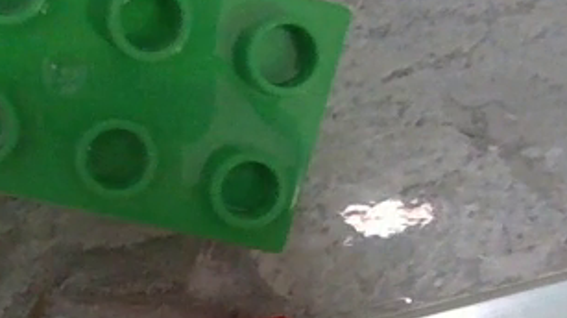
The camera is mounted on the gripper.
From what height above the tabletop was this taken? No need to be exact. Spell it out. eleven centimetres
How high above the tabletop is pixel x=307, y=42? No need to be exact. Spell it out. two centimetres
